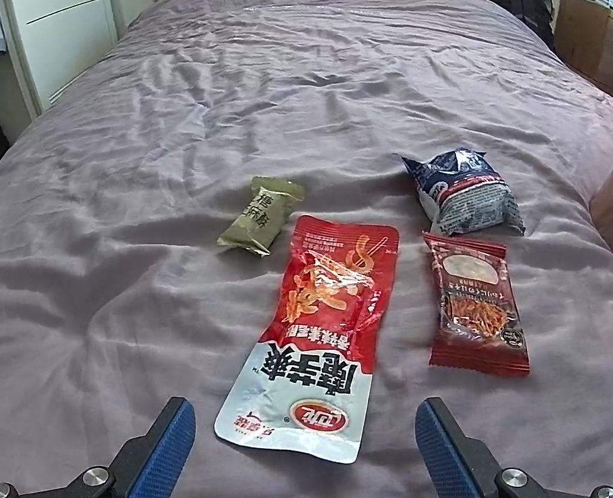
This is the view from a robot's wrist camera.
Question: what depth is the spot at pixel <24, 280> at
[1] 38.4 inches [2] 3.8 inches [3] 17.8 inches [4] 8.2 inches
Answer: 4

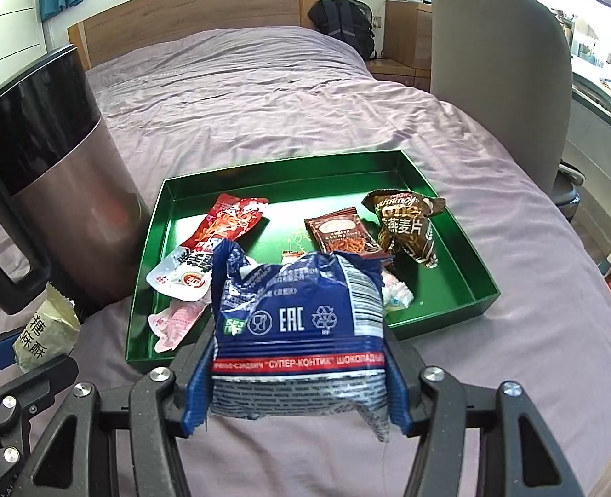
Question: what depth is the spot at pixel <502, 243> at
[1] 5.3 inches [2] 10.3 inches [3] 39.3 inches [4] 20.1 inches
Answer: 2

